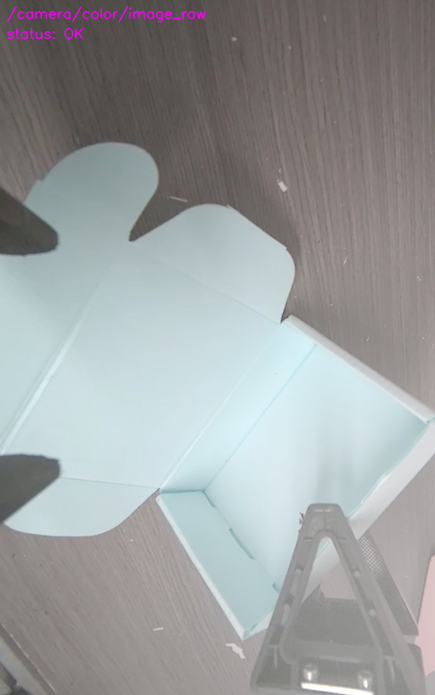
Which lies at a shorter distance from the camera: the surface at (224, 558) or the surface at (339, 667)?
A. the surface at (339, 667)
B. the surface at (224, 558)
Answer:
A.
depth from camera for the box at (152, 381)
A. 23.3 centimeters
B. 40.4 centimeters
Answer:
A.
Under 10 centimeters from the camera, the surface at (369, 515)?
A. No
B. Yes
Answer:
A.
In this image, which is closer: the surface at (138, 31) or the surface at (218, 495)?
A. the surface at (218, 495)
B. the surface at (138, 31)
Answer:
B.
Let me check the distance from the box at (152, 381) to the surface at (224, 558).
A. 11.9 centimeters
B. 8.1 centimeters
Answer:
A.
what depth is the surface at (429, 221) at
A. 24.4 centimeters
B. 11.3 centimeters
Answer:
A.
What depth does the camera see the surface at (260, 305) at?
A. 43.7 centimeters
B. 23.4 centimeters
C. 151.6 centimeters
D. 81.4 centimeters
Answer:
B.
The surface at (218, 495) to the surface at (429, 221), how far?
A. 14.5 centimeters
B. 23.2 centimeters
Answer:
B.
